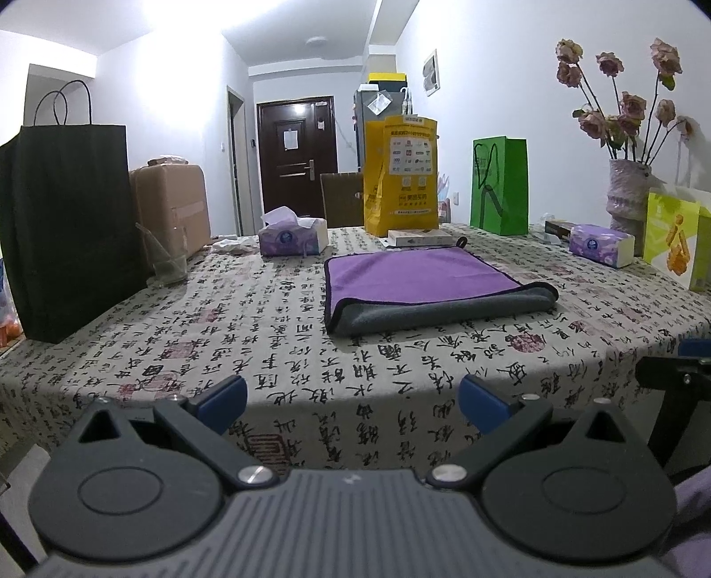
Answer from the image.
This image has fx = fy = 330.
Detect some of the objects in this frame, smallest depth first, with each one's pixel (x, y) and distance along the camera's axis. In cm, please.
1. purple mat: [375, 292], 46.1 cm
2. dried pink rose: [593, 123], 50.2 cm
3. purple tissue pack: [603, 245], 53.9 cm
4. dried pink rose: [569, 76], 54.7 cm
5. brown cardboard box: [168, 196], 58.4 cm
6. purple tissue pack: [284, 233], 68.2 cm
7. white box: [413, 238], 71.0 cm
8. yellow snack bag: [400, 175], 76.4 cm
9. green paper bag: [500, 201], 80.1 cm
10. brown chair: [342, 194], 148.5 cm

